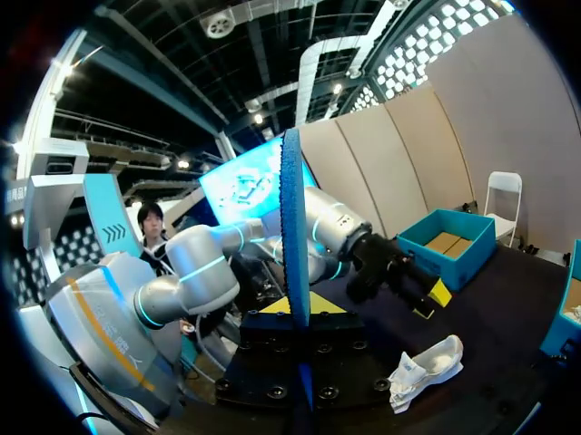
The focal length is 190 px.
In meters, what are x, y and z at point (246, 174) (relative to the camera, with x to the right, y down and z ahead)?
(-0.562, -0.478, 1.783)

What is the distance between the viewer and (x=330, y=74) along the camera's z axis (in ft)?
14.23

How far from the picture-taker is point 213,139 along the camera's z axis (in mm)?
4871

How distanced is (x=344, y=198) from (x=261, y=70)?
369.1 cm

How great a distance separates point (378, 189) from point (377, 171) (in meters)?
0.24

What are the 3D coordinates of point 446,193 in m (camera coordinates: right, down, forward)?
(2.067, -0.427, 2.189)

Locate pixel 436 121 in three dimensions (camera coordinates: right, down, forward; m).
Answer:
(1.786, -1.363, 1.846)

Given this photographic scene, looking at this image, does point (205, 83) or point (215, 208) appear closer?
point (215, 208)

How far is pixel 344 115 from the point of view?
2.12 m

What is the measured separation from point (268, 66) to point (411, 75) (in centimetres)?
346.3

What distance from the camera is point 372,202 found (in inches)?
92.21

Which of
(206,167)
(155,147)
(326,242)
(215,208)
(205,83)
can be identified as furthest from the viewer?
(206,167)

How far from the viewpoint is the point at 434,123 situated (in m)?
1.87

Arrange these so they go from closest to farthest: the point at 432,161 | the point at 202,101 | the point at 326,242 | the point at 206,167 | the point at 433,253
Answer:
the point at 326,242
the point at 433,253
the point at 432,161
the point at 202,101
the point at 206,167

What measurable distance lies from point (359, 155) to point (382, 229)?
1.03m

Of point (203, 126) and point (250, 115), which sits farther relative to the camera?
point (250, 115)

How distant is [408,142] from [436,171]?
572 millimetres

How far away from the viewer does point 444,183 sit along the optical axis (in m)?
2.14

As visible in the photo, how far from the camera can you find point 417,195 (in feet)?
7.81

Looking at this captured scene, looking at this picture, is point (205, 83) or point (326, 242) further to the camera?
point (205, 83)

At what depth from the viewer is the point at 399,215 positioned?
241.5 centimetres

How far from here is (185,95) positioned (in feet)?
9.70

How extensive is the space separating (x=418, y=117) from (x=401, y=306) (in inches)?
99.38
